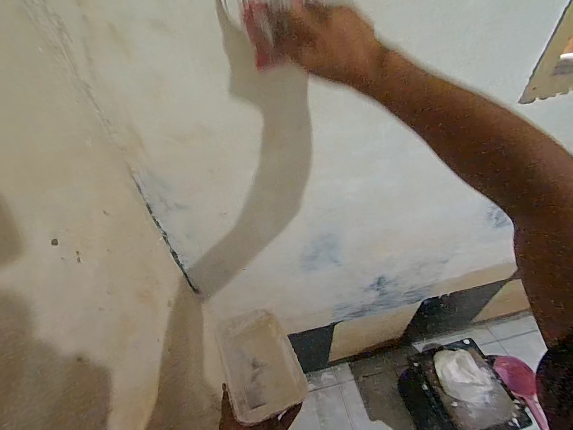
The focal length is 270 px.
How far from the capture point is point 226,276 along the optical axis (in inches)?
26.96

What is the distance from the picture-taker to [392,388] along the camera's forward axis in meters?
1.263

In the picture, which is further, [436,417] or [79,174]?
[436,417]

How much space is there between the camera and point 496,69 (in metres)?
0.478

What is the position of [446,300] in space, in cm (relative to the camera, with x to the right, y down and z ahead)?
(68.7, 36.6, 116.2)

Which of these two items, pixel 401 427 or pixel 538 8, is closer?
pixel 538 8

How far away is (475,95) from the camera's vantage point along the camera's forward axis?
28.4 centimetres

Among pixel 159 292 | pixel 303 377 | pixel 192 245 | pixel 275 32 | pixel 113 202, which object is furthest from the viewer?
pixel 192 245

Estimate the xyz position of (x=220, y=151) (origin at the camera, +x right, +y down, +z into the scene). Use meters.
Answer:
(-0.114, -0.109, 0.463)

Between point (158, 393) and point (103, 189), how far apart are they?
31.2 centimetres

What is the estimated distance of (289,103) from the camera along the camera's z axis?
0.416m

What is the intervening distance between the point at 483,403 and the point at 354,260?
670mm

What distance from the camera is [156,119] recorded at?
39.7 cm

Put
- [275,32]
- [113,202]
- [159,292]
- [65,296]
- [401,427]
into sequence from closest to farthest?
[65,296], [275,32], [113,202], [159,292], [401,427]

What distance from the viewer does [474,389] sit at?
0.904 m

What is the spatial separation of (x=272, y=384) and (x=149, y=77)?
0.500 meters

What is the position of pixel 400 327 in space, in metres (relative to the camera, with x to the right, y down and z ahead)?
(0.530, 0.521, 1.255)

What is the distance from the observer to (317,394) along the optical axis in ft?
4.312

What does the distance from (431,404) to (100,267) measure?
121.2 cm

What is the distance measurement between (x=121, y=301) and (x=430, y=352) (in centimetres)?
109.7

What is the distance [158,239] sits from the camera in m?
0.521

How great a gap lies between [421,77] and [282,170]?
26.6cm

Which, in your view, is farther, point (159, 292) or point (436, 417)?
point (436, 417)
